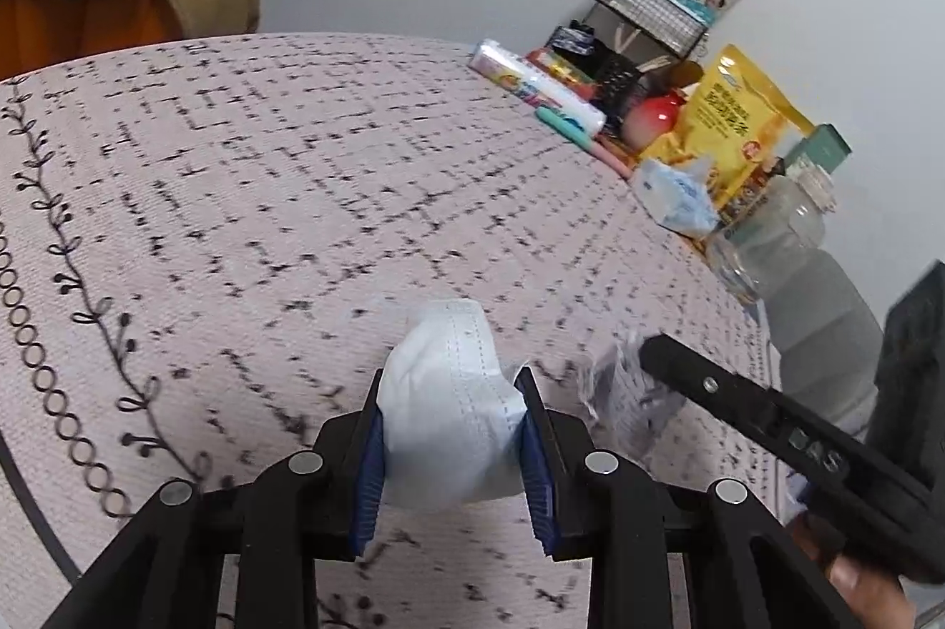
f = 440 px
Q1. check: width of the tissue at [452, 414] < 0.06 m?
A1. Yes

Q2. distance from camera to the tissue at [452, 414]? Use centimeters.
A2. 10 cm

